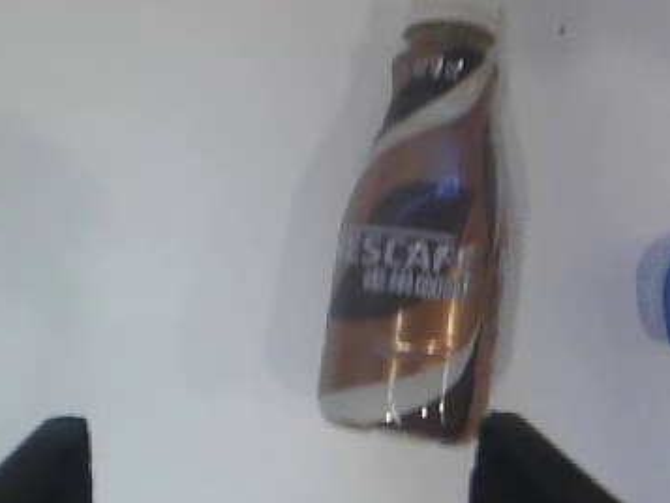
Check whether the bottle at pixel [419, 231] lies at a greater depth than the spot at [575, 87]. No
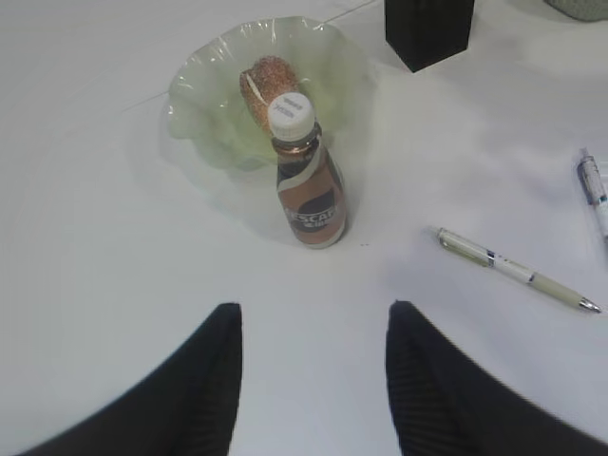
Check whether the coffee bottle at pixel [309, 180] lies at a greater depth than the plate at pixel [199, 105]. No
